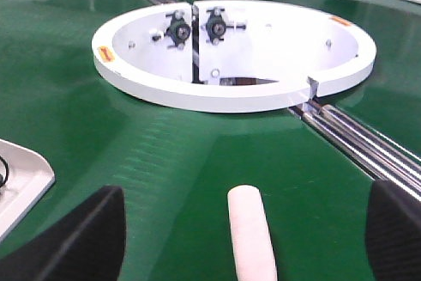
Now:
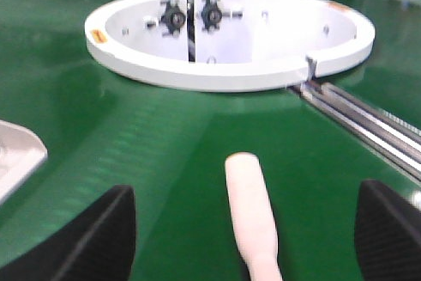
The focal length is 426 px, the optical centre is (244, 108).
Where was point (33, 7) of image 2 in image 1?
[40, 18]
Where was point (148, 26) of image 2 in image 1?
[154, 39]
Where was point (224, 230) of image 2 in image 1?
[226, 261]
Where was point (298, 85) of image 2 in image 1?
[300, 105]
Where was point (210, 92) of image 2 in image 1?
[214, 113]
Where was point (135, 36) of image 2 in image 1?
[141, 49]
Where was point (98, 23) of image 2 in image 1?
[105, 39]
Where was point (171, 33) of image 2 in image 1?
[175, 45]
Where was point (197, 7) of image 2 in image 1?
[202, 19]
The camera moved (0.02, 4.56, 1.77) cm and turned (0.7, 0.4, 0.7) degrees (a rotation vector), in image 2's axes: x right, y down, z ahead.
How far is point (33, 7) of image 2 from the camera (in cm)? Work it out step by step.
In image 1: (40, 18)
Lens distortion: small
Without the rotation = (40, 18) rotated by (-0.7, -0.4, -0.7) degrees = (36, 26)
Shift in y = 26 - 7 = 19 px
Pixels from centre = 26 - 108 = -82 px
Depth = (focal length · move down - pixels from centre · move ahead) / shift = (426 · 4.56 - (-82) · 1.77) / 19 = (1942.56 - (-145.14)) / 19 = 2087.7 / 19 = 109.9 cm
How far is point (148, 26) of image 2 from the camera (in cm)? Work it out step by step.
In image 1: (154, 39)
Lens distortion: small
Without the rotation = (154, 39) rotated by (-0.7, -0.4, -0.7) degrees = (150, 45)
Shift in y = 45 - 26 = 19 px
Pixels from centre = 45 - 108 = -63 px
Depth = (focal length · move down - pixels from centre · move ahead) / shift = (426 · 4.56 - (-63) · 1.77) / 19 = (1942.56 - (-111.51)) / 19 = 2054.07 / 19 = 108.1 cm
